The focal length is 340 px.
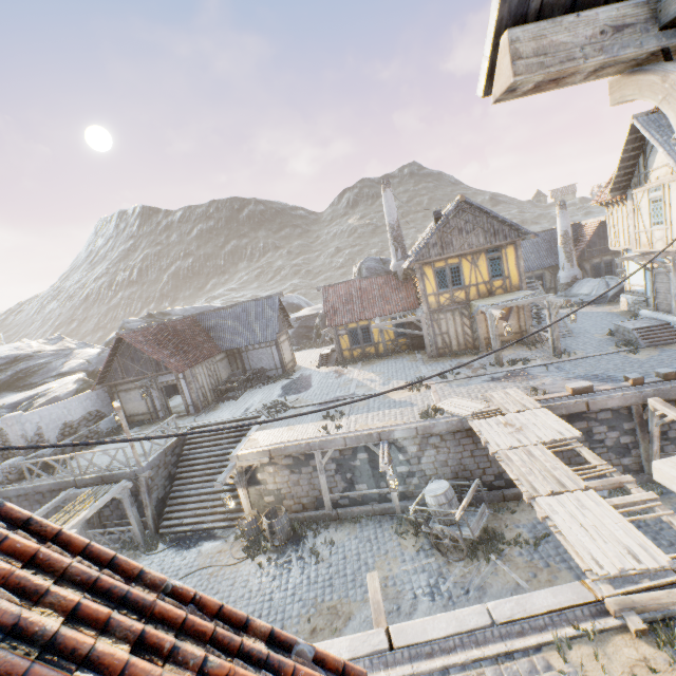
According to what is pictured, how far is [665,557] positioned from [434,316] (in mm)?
15634

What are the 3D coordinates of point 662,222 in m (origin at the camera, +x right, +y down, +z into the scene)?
(14.44, -5.14, 15.02)

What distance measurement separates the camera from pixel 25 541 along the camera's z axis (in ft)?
7.45

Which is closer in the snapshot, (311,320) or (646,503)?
(646,503)

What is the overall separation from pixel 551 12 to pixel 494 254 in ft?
64.2

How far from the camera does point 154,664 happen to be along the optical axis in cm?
211

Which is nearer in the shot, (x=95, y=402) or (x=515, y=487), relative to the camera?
(x=515, y=487)

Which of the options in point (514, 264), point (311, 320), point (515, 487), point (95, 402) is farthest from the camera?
point (311, 320)

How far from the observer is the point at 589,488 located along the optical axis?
25.6 ft

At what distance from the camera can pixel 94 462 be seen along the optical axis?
56.3 feet

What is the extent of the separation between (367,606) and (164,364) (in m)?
16.7

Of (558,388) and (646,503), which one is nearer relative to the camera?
(646,503)

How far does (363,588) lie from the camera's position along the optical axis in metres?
10.5

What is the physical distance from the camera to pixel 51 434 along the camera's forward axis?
18.7 m

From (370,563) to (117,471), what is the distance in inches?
468

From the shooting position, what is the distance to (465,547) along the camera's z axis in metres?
10.3

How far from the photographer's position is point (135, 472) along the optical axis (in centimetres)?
1519

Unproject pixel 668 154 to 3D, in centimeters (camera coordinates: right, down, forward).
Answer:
(1304, -724, 1335)

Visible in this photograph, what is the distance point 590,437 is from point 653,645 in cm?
866

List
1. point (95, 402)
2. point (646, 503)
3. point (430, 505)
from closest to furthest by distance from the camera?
point (646, 503) → point (430, 505) → point (95, 402)

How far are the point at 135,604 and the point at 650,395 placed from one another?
15305 mm

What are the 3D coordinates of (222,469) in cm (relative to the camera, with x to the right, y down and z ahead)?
(-574, 652, 1677)

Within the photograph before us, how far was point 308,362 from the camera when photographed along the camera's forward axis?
91.9 feet
